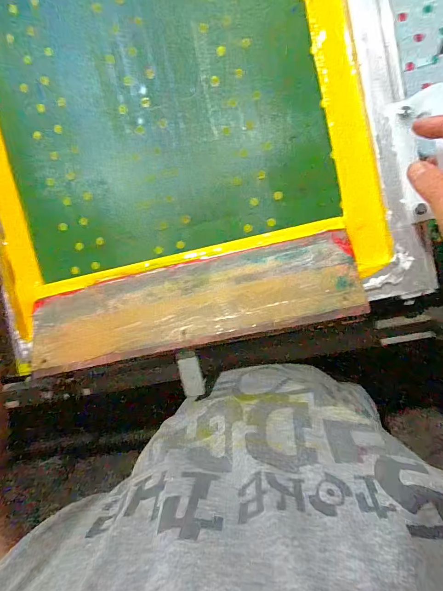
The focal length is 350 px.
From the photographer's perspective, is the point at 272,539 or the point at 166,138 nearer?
the point at 272,539

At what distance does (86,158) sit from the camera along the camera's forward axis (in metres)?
0.432

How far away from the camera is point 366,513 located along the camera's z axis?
0.787 feet

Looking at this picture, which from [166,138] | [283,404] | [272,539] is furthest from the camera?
[166,138]

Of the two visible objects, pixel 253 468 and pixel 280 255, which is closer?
pixel 253 468

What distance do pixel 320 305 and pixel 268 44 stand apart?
11.70 inches

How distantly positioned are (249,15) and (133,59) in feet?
0.457

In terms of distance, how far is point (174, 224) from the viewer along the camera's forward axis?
1.398 ft

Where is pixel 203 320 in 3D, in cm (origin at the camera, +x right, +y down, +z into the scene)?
(-2.0, 2.8, 38.4)

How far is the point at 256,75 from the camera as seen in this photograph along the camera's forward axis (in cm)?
39.4

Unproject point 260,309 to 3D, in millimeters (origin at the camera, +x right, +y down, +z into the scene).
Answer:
(43, 16, 379)

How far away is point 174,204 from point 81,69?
0.194 metres

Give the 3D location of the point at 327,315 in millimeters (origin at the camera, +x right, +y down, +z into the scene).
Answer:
(111, 21, 363)

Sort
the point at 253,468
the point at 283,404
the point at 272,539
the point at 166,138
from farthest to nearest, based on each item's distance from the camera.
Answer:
1. the point at 166,138
2. the point at 283,404
3. the point at 253,468
4. the point at 272,539

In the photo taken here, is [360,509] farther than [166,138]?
No

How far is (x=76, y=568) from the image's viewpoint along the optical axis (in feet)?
0.792

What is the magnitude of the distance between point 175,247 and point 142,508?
0.274 m

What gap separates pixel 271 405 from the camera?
0.368 metres

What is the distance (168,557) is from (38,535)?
0.411 ft

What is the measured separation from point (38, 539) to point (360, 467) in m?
0.264

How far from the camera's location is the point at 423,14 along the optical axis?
0.410 m

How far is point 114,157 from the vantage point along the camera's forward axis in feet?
1.402

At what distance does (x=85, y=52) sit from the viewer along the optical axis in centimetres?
41.2
